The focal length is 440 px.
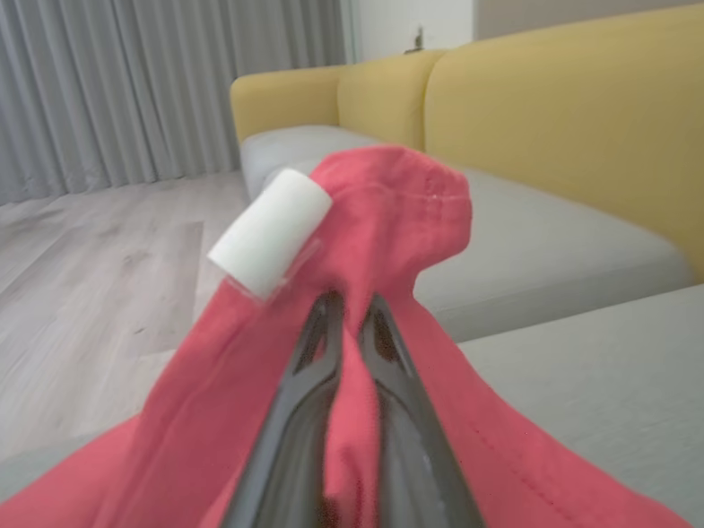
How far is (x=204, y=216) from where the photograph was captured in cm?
229.1

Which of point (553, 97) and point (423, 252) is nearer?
point (423, 252)

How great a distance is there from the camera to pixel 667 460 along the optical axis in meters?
0.252

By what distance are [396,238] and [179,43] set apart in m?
3.568

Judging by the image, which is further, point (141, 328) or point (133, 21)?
point (133, 21)

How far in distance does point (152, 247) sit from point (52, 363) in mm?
847

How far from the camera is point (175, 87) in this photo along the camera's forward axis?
316.8 cm

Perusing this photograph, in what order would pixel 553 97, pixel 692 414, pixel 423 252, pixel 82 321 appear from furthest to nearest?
1. pixel 82 321
2. pixel 553 97
3. pixel 692 414
4. pixel 423 252

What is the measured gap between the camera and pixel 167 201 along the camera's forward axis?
267.7 cm

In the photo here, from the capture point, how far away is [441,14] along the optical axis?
1.904 m

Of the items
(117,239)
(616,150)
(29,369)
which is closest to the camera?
(616,150)

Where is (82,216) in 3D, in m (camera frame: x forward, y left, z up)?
(2.526, 1.569, 0.277)

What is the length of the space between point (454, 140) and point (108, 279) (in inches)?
52.00

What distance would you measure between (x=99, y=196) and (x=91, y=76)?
0.829 m

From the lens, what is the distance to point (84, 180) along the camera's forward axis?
10.498ft

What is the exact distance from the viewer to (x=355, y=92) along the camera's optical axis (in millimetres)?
2255

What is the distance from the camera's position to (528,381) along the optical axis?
339 millimetres

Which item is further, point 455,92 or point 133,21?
point 133,21

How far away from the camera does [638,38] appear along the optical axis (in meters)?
0.755

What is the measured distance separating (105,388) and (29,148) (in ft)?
9.373

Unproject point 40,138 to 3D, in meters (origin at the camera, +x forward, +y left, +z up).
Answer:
(3.031, 2.182, 0.883)

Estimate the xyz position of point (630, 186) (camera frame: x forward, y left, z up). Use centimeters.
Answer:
(78.1, -49.8, 13.8)

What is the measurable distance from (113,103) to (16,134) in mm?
688
